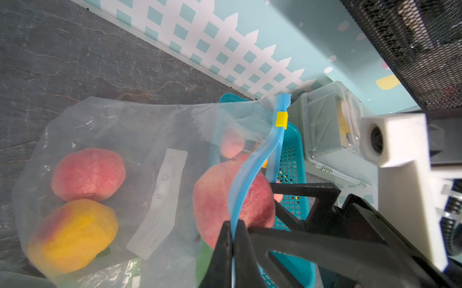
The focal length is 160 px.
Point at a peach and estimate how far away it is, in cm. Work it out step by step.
Pixel: (89, 175)
Edge pixels: (87, 148), (88, 198)
Span in the image = sqrt((88 - 87)**2 + (198 - 148)**2) = 50 px
Physical span ~ 7.0 cm
Depth = focal length * physical span / span in the image = 160 * 7.0 / 50 = 22.4 cm
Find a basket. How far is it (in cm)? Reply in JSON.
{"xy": [292, 174], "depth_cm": 44.6}
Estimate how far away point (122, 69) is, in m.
0.338
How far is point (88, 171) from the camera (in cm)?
23.5
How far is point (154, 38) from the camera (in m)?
0.421
